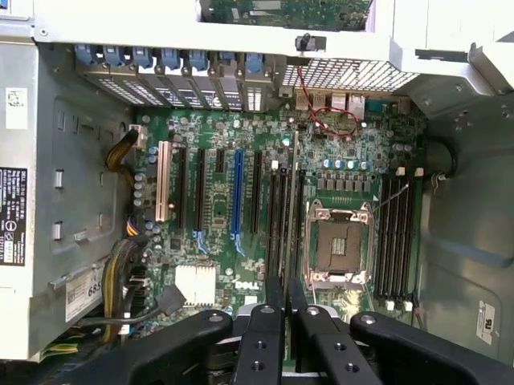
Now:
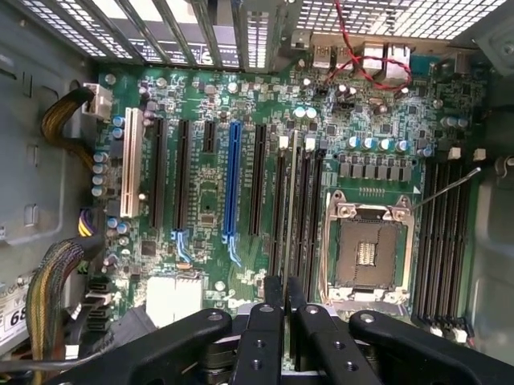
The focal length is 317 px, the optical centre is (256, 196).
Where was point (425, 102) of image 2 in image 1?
[380, 132]
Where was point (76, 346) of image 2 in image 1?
[129, 313]
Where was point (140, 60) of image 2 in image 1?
[168, 105]
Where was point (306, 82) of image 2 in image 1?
[291, 120]
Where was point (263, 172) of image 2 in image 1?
[260, 187]
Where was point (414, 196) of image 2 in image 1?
[373, 202]
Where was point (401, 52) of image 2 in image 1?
[359, 99]
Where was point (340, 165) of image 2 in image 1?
[318, 180]
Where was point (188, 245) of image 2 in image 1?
[204, 241]
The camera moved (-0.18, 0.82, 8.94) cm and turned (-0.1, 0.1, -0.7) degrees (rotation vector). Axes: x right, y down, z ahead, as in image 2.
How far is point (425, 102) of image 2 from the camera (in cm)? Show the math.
In image 1: (380, 132)
Lens distortion: small
Corrected for the turn = (380, 132) rotated by (0.1, -0.1, 0.7) degrees = (380, 133)
Shift in x = 380 - 425 = -45 px
Pixels from centre = 380 - 256 = 124 px
Depth = (focal length × move right - pixels from centre × move ahead) / shift = (317 × (-0.18) - 124 × 8.94) / (-45) = (-57.06 - 1108.56) / (-45) = -1165.62 / (-45) = 25.9 cm
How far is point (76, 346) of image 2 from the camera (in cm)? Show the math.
In image 1: (129, 313)
Lens distortion: small
Corrected for the turn = (129, 313) rotated by (0.1, -0.1, 0.7) degrees = (127, 311)
Shift in x = 127 - 76 = 51 px
Pixels from centre = 127 - 256 = -129 px
Depth = (focal length × move right - pixels from centre × move ahead) / shift = (317 × (-0.18) - (-129) × 8.94) / 51 = (-57.06 - (-1153.26)) / 51 = 1096.2 / 51 = 21.5 cm
